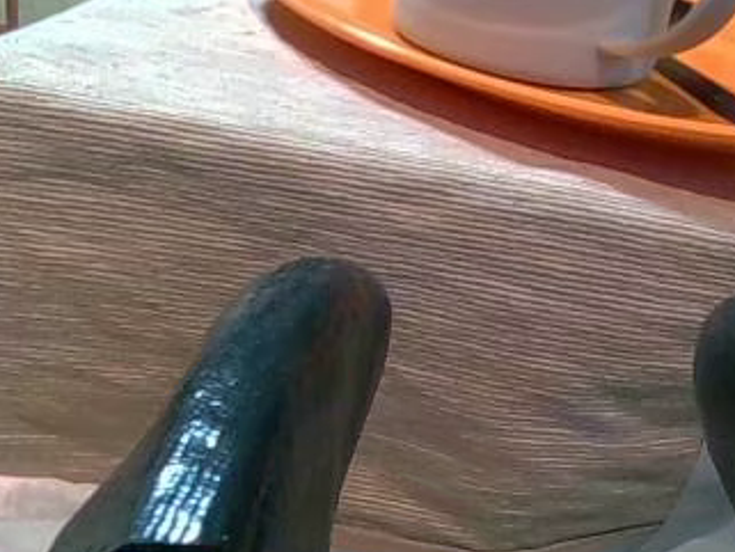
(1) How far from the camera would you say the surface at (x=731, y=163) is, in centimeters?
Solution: 21.8 cm
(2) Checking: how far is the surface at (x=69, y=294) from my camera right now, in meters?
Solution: 0.217 m
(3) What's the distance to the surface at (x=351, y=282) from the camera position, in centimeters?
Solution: 10.2 cm
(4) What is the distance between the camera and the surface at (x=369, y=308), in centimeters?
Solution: 10.6 cm
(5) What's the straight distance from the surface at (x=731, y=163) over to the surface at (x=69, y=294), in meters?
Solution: 0.159 m
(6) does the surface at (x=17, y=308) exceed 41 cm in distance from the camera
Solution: No
